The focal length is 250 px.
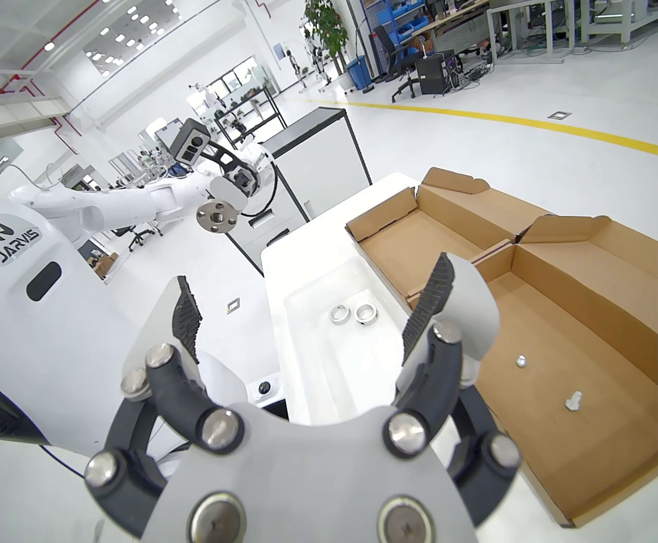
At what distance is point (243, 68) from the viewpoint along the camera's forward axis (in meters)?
5.034

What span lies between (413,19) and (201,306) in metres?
5.477

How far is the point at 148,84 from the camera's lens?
4.804 metres

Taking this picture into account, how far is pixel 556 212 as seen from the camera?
122.7cm

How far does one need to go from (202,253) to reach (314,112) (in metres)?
2.202

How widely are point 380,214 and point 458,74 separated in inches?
142.41

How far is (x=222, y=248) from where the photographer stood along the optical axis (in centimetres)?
266.7

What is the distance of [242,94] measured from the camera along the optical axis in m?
5.108

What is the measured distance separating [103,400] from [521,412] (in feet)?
1.933

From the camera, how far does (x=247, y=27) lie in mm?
4732

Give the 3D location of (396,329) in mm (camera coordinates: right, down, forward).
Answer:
(158, 127, 477)

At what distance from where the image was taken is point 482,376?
14.06 inches

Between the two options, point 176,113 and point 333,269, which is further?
point 176,113

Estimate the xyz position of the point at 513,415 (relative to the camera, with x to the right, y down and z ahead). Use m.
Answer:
(0.268, 0.203, 0.309)

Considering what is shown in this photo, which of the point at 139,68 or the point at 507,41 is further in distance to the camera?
the point at 139,68

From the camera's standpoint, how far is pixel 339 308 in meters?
0.571

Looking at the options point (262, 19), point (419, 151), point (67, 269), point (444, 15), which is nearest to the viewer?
point (67, 269)

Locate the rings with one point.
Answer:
[339,314]
